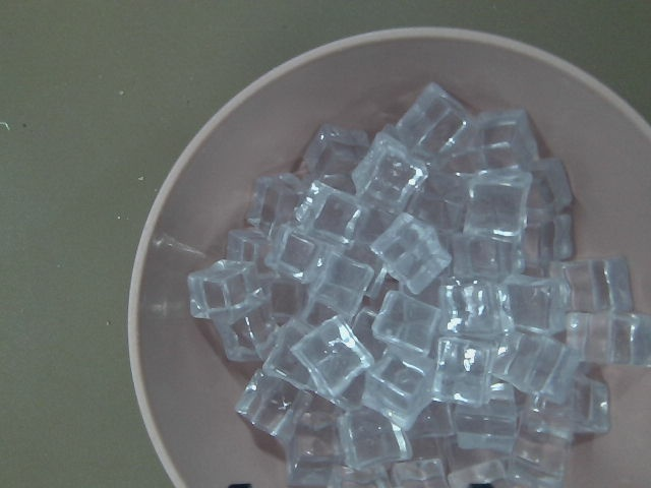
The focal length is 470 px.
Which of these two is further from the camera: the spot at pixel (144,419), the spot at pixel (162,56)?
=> The spot at pixel (162,56)
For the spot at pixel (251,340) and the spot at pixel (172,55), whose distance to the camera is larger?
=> The spot at pixel (172,55)
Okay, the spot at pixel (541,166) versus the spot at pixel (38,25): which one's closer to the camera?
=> The spot at pixel (541,166)
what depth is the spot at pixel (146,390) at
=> Approx. 0.160 m
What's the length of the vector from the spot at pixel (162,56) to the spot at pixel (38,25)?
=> Approx. 0.075 m
